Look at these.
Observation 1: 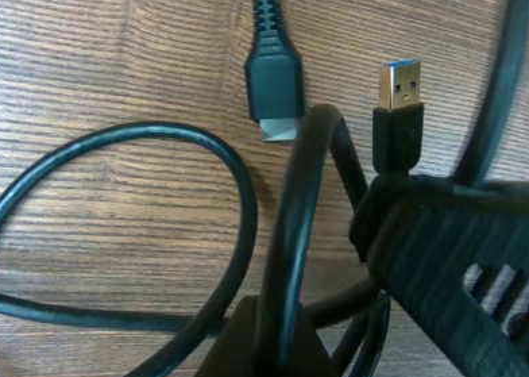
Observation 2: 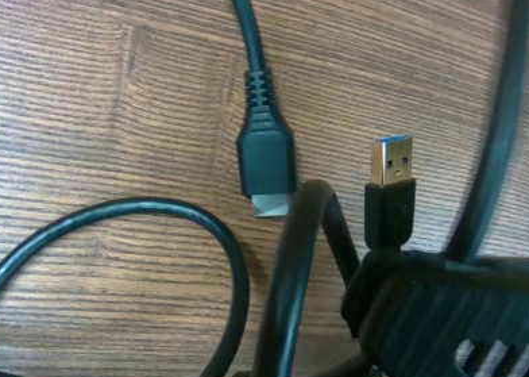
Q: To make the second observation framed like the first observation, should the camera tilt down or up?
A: Down
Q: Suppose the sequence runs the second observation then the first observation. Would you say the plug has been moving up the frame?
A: Yes
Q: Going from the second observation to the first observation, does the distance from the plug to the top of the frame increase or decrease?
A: Decrease
